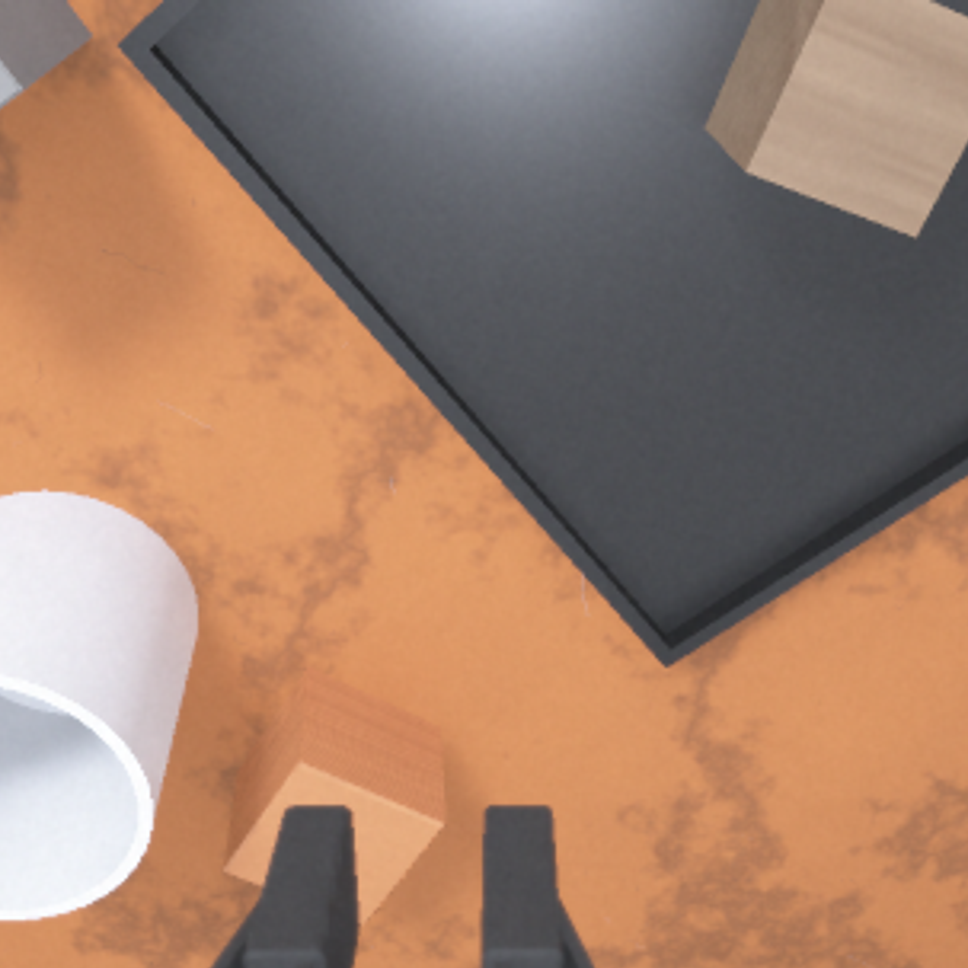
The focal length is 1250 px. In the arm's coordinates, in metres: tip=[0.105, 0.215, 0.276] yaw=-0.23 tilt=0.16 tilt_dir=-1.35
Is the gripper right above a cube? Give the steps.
Cube: at (860, 100)
Where the gripper would land: (406, 330)
Error right in the picture ≈ 0.089 m
Error up in the picture ≈ 0.058 m
Picture right, in the arm's axes = (cos(yaw), sin(yaw)) = (cos(-0.23), sin(-0.23)) = (0.974, -0.228)
Picture up, in the arm's axes = (-sin(yaw), cos(yaw)) = (0.228, 0.974)
Move = error right × picture right + error up × picture up = 0.089 × (0.974, -0.228) + 0.058 × (0.228, 0.974) = (0.100, 0.036) m
Goal = tip + move = (0.105, 0.215) + (0.100, 0.036) = (0.205, 0.251) m
Length of the move = √(0.100² + 0.036²) = 0.106 m
Lined up (within 0.02 m)? 0.106 ≥ 0.02, so no
